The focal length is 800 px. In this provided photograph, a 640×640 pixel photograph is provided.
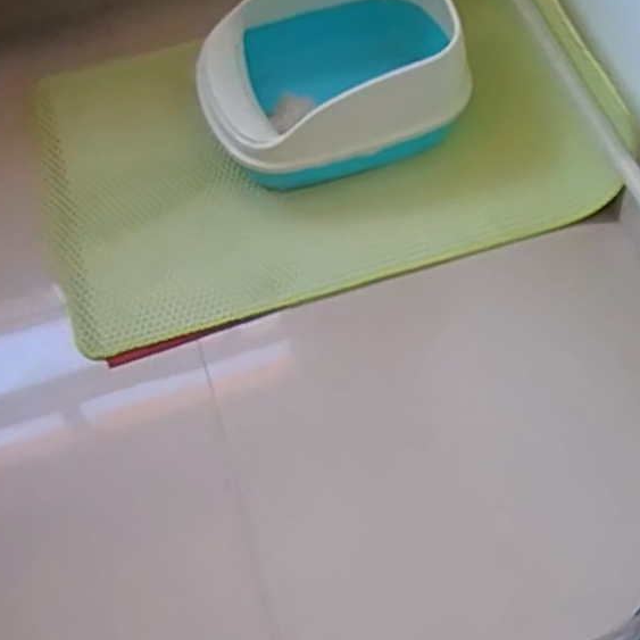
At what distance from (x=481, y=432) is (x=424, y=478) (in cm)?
13.9

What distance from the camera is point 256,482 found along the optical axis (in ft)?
4.008

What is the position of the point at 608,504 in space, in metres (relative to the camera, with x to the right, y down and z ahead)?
(0.497, 0.318, 1.337)

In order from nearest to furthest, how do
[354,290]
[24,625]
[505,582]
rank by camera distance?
[24,625] < [505,582] < [354,290]

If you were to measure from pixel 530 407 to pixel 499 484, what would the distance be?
0.490 feet

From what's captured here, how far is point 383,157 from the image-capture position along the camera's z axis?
4.719 ft

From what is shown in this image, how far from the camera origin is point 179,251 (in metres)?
1.362

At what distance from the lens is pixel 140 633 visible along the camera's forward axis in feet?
3.741

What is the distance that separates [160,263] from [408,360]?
0.453m

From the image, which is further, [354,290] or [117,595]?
[354,290]

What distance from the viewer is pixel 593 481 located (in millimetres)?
1358

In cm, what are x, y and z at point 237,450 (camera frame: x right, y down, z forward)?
(-12.9, 20.4, 125.2)

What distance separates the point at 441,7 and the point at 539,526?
3.133 ft

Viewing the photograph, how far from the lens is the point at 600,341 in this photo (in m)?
1.412

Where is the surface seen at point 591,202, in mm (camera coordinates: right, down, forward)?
(494, -213, 1428)

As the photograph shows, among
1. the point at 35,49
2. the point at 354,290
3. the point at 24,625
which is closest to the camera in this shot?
the point at 24,625

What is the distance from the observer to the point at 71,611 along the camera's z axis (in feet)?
3.716

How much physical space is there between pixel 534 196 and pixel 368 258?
335 mm

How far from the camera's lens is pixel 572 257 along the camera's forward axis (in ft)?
4.660

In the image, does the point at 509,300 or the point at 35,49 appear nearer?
the point at 509,300

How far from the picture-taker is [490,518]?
4.360ft

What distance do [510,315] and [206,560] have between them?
0.669 meters

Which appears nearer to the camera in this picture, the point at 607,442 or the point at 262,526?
the point at 262,526
